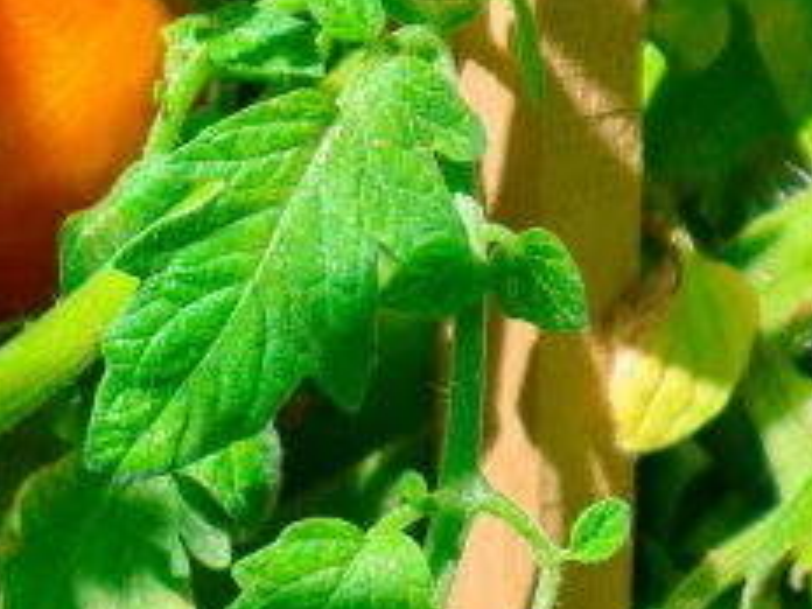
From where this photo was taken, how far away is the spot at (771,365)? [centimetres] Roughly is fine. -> About 48 centimetres.
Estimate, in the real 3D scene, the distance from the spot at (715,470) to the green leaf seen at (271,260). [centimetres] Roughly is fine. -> I'd say 13 centimetres.
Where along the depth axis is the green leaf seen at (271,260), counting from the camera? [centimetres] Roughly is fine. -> Somewhere near 40 centimetres.
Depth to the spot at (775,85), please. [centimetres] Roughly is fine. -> About 49 centimetres from the camera.
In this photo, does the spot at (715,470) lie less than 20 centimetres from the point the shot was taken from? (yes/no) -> no
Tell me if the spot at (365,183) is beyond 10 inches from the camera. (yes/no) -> yes
